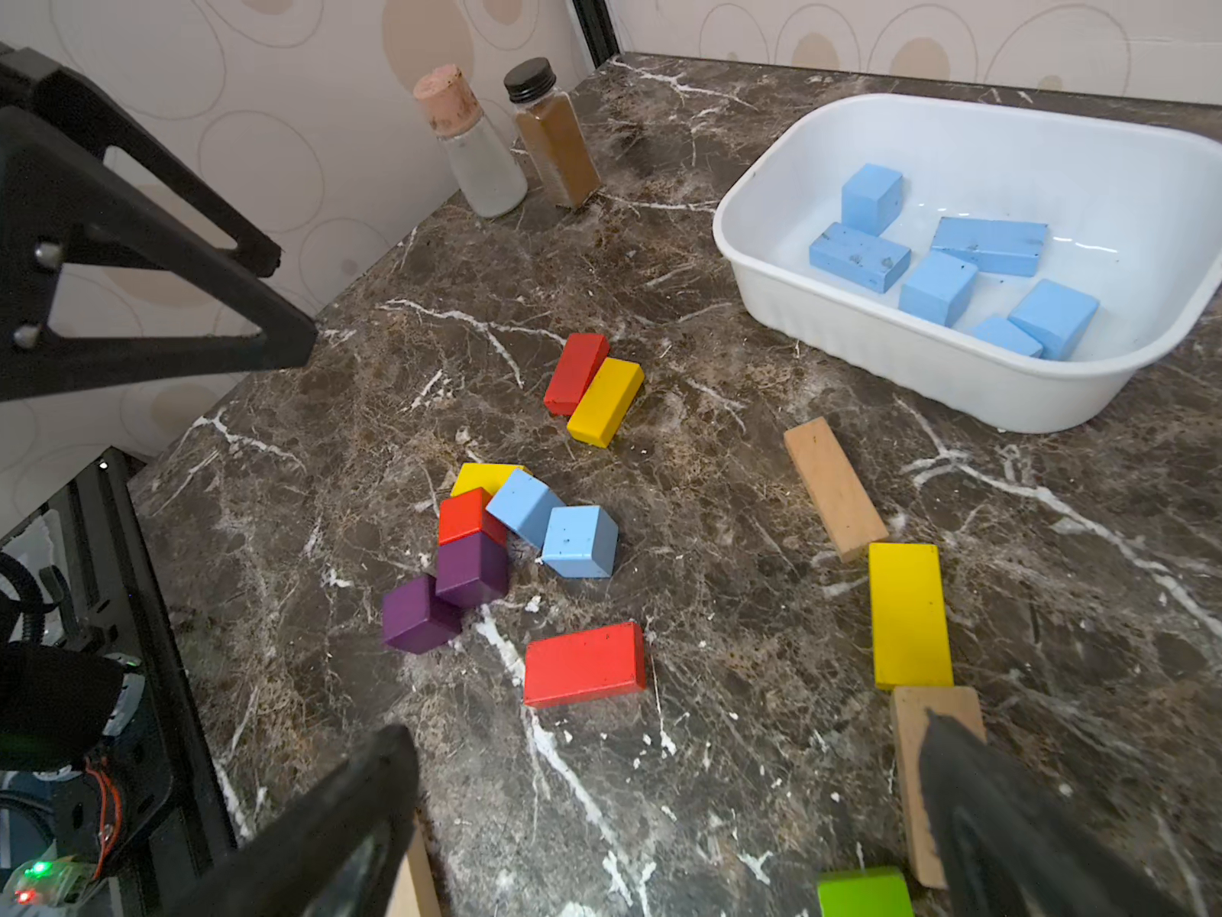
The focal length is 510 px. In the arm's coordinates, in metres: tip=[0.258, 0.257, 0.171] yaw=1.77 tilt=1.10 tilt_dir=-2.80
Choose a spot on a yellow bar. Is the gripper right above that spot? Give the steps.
Yellow bar: at (911, 638)
Spot straight below the gripper: (770, 802)
Gap right in the picture ≈ 0.069 m
Gap up in the picture ≈ 0.054 m
Picture right, in the arm's axes = (cos(yaw), sin(yaw)) = (cos(1.77), sin(1.77)) = (-0.198, 0.980)
Picture up, in the arm's axes = (-sin(yaw), cos(yaw)) = (-0.980, -0.198)
Move = gap right × picture right + gap up × picture up = 0.069 × (-0.198, 0.980) + 0.054 × (-0.980, -0.198) = (-0.067, 0.057) m
Target = tip + move = (0.258, 0.257) + (-0.067, 0.057) = (0.191, 0.314) m
Length of the move = √((-0.067)² + 0.057²) = 0.088 m
Lined up (within 0.02 m)? 0.088 ≥ 0.02, so no
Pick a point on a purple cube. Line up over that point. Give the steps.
Purple cube: at (422, 622)
Spot straight below the gripper: (770, 802)
Gap right in the picture ≈ -0.177 m
Gap up in the picture ≈ 0.078 m
Picture right, in the arm's axes = (cos(yaw), sin(yaw)) = (cos(1.77), sin(1.77)) = (-0.198, 0.980)
Picture up, in the arm's axes = (-sin(yaw), cos(yaw)) = (-0.980, -0.198)
Move = gap right × picture right + gap up × picture up = -0.177 × (-0.198, 0.980) + 0.078 × (-0.980, -0.198) = (-0.041, -0.189) m
Target = tip + move = (0.258, 0.257) + (-0.041, -0.189) = (0.217, 0.068) m
Length of the move = √((-0.041)² + (-0.189)²) = 0.193 m
Lined up to begin with (within 0.02 m)? 0.193 ≥ 0.02, so no
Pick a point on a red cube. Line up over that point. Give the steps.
Red cube: at (463, 510)
Spot straight below the gripper: (770, 802)
Gap right in the picture ≈ -0.166 m
Gap up in the picture ≈ 0.140 m
Picture right, in the arm's axes = (cos(yaw), sin(yaw)) = (cos(1.77), sin(1.77)) = (-0.198, 0.980)
Picture up, in the arm's axes = (-sin(yaw), cos(yaw)) = (-0.980, -0.198)
Move = gap right × picture right + gap up × picture up = -0.166 × (-0.198, 0.980) + 0.140 × (-0.980, -0.198) = (-0.104, -0.190) m
Target = tip + move = (0.258, 0.257) + (-0.104, -0.190) = (0.154, 0.067) m
Length of the move = √((-0.104)² + (-0.190)²) = 0.217 m
Lined up to begin with (within 0.02 m)? 0.217 ≥ 0.02, so no
